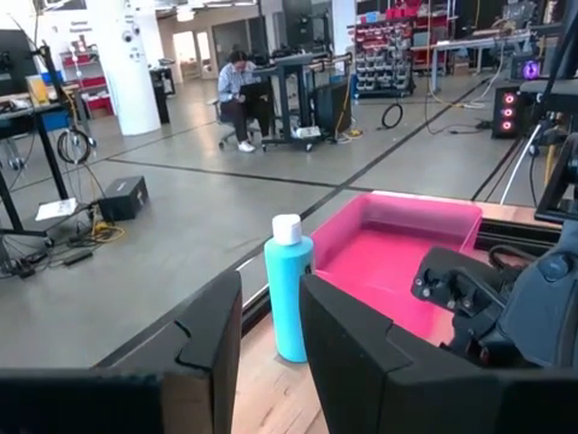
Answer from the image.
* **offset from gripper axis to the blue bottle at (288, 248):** Right 41 mm and down 100 mm.
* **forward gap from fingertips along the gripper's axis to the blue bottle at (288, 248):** 251 mm.
